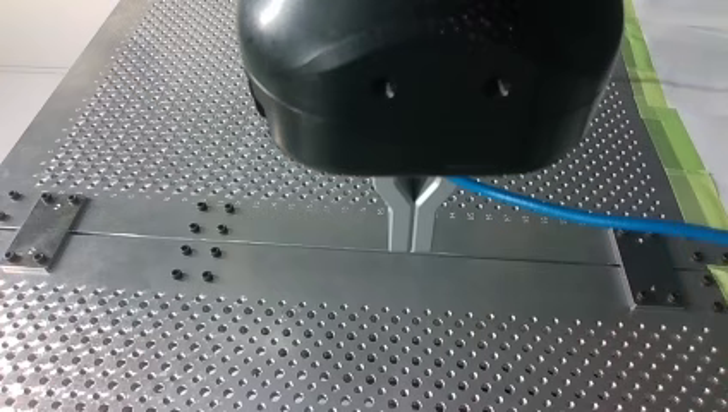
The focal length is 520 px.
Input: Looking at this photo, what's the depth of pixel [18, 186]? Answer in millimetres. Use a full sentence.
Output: The range from the camera to pixel [18, 186] is 596 mm.
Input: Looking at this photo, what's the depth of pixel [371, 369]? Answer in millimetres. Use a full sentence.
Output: The range from the camera to pixel [371, 369] is 461 mm.
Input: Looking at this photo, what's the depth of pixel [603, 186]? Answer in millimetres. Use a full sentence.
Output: The range from the camera to pixel [603, 186] is 607 mm.
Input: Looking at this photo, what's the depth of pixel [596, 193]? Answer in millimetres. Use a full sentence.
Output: The range from the camera to pixel [596, 193] is 600 mm.
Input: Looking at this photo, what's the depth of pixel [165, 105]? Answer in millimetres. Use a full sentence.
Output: The range from the camera to pixel [165, 105] is 691 mm.
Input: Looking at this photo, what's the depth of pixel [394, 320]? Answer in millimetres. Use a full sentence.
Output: The range from the camera to pixel [394, 320] is 493 mm.
